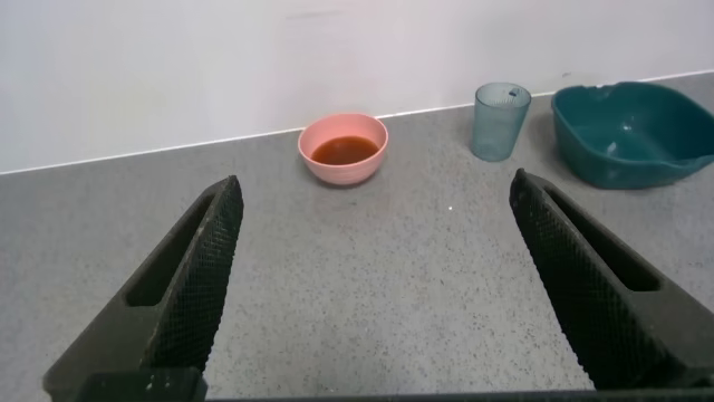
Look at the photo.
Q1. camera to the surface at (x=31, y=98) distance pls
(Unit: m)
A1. Approx. 0.645 m.

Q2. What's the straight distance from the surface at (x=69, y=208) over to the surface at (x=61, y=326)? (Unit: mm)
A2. Approx. 257 mm.

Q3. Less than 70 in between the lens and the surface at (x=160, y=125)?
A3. Yes.

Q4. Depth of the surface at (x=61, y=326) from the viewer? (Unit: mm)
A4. Approx. 473 mm.

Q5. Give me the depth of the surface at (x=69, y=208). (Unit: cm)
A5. Approx. 64.0 cm.

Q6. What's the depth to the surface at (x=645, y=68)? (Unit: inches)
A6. Approx. 28.5 in.

